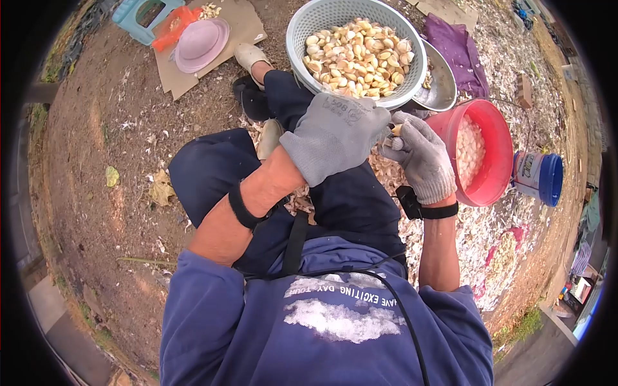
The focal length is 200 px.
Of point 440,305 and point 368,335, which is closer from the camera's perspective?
point 368,335

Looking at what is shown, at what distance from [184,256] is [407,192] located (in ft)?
1.273

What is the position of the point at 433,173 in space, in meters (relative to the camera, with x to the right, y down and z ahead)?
(0.179, -0.035, 0.256)

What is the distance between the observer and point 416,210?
1.033ft

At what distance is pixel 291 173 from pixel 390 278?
225mm

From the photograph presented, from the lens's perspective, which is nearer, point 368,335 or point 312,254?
point 368,335

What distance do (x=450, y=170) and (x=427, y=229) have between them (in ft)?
0.382

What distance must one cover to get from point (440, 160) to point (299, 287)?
0.276m

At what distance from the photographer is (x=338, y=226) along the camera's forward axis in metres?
0.410

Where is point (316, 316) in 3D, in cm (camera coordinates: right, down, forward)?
(0.4, 13.7, 19.9)

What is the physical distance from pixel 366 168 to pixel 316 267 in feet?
0.732

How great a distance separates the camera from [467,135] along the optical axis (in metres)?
0.483

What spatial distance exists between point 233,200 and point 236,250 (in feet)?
0.253

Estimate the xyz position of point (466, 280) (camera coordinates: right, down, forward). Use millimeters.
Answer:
(980, 534, 895)

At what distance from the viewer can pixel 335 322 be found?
0.203m

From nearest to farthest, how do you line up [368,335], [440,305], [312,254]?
[368,335]
[440,305]
[312,254]

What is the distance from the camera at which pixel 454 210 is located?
0.882 ft

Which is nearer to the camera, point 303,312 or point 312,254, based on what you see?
point 303,312

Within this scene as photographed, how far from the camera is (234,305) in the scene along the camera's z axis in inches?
8.52

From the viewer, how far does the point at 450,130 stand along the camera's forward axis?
39.2 cm

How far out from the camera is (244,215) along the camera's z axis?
0.787 feet

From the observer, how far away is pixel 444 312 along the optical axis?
0.724 feet

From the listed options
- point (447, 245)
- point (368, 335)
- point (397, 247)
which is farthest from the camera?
point (397, 247)
